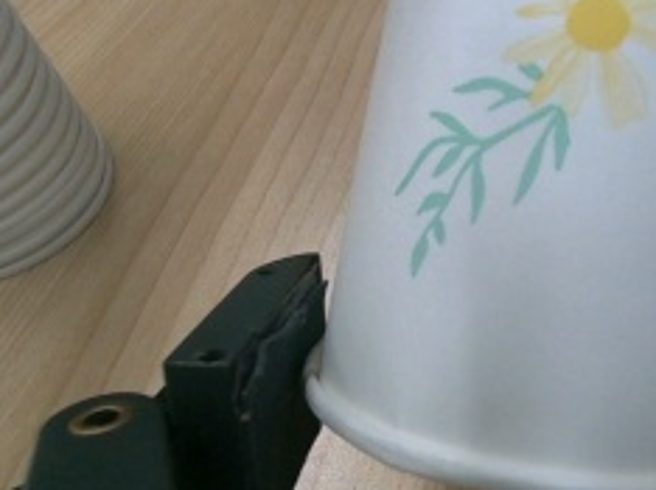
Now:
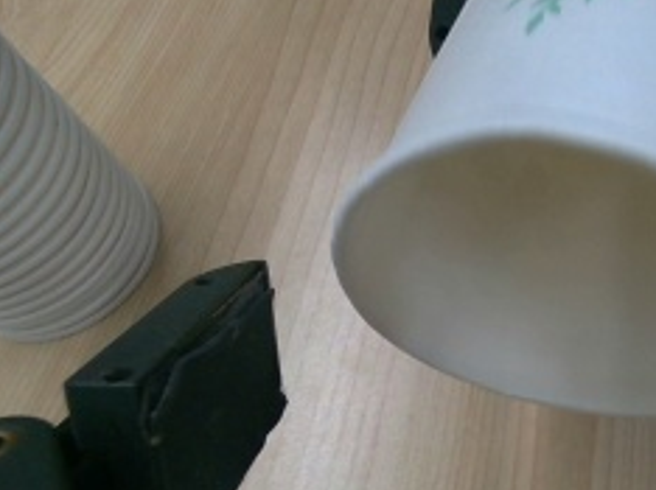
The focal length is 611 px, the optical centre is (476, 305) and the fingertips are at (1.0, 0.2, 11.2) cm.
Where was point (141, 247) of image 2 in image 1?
[86, 196]
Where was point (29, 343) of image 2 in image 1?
out of view
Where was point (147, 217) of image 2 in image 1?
[99, 166]
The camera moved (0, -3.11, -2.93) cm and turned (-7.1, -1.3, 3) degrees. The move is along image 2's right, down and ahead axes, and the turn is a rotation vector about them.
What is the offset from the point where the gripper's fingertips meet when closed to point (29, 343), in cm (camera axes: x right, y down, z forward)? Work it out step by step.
In image 1: out of view, so can't triangulate
Depth: about 20.6 cm
Right of the camera: about -15.3 cm
Down from the camera: about 1.3 cm
From the fingertips = (right, down, depth) - fingertips = (-15.3, 1.3, 20.6) - (1.0, 0.2, 11.2) = (-16.3, 1.1, 9.4) cm
Between the fingers? no
